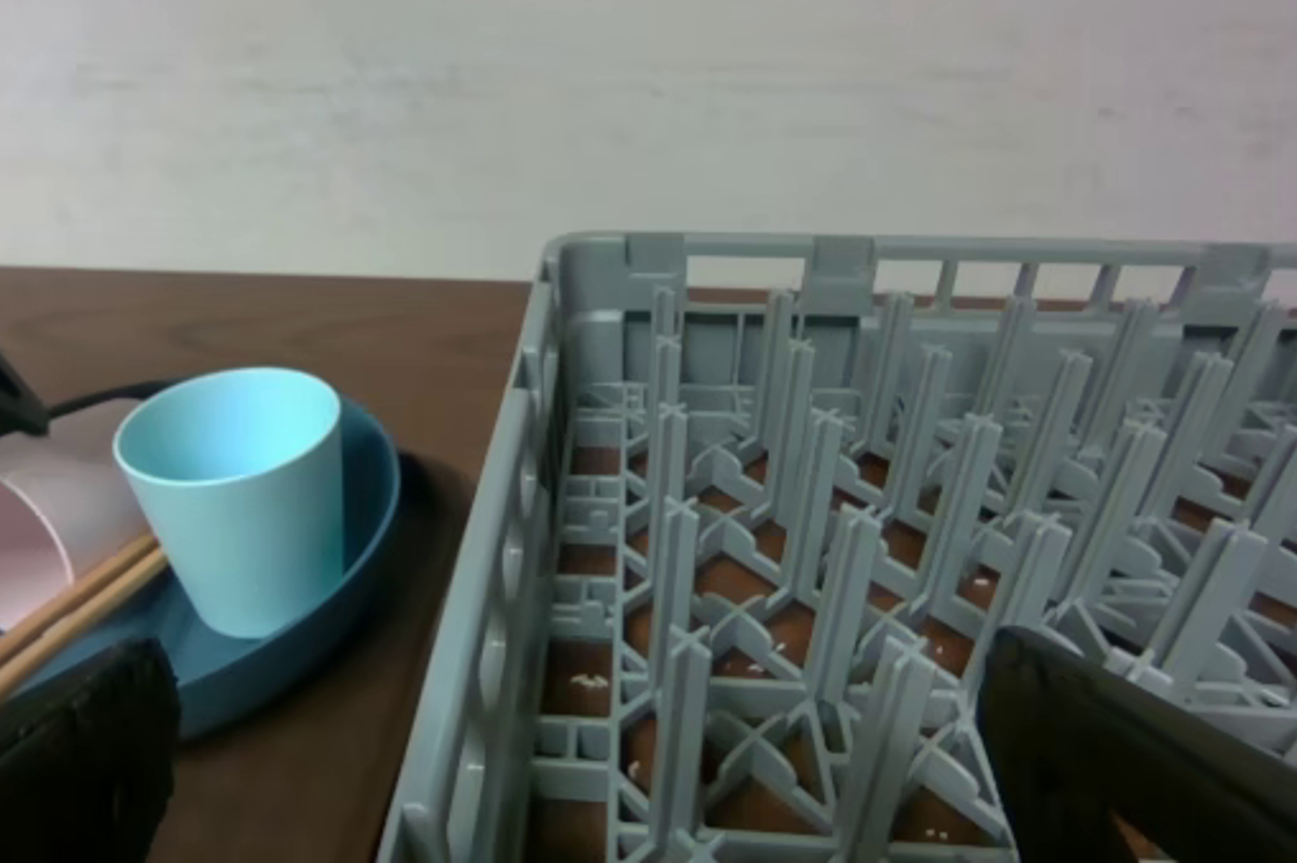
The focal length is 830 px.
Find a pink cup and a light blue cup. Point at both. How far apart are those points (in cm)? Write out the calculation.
Pink cup: at (42, 517), depth ≈ 29.4 cm
Light blue cup: at (228, 440), depth ≈ 31.6 cm
Difference across the image ≈ 6.4 cm
Depth difference = 31.6 - 29.4 = 2.2 cm
Total distance = sqrt(difference across the image^2 + depth difference^2) = sqrt(6.4^2 + 2.2^2) = 6.8 cm
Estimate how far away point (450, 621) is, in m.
0.158
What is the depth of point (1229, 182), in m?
0.537
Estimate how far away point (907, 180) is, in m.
0.556
